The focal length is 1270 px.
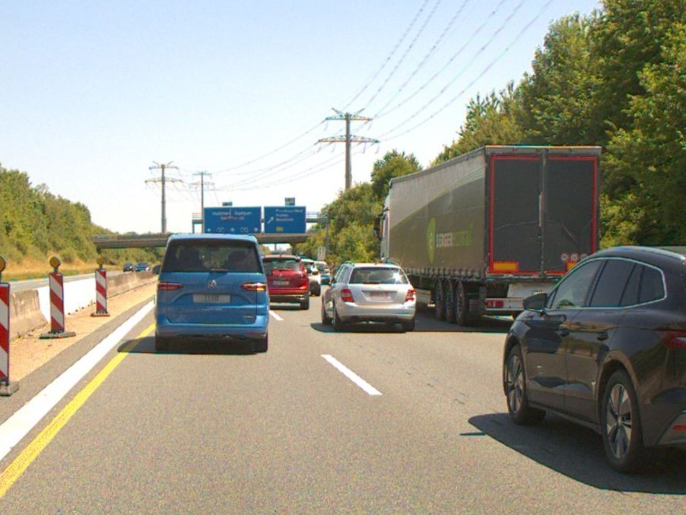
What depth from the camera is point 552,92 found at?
76.6 meters

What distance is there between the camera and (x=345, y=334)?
84.2ft

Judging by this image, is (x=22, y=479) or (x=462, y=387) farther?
(x=462, y=387)

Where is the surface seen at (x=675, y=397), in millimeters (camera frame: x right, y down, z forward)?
(2196, 884, 8595)

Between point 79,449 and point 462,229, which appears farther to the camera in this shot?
point 462,229

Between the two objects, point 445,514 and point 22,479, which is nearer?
point 445,514

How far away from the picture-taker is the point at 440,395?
14.4m

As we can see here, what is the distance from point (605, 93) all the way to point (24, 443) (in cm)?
4905

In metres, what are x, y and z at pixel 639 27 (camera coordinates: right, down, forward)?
(12.60, -9.34, 55.07)

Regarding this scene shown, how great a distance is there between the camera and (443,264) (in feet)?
107

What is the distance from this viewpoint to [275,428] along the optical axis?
1145 cm

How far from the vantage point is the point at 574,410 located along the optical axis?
10553 millimetres

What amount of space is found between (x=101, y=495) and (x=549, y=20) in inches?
2862

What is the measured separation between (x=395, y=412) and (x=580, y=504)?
4.85 metres

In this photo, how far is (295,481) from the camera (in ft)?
29.0

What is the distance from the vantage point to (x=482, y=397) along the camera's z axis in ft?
46.5

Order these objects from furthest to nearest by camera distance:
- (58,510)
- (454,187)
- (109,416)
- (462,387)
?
(454,187)
(462,387)
(109,416)
(58,510)

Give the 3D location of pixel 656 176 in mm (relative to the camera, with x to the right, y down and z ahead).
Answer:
(10086, -2504, 41770)

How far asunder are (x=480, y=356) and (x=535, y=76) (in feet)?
193

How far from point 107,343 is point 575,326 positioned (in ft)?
42.5

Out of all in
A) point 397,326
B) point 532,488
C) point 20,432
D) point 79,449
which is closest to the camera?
point 532,488

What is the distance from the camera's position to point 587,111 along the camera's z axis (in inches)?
2645

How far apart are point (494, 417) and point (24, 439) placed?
459 cm
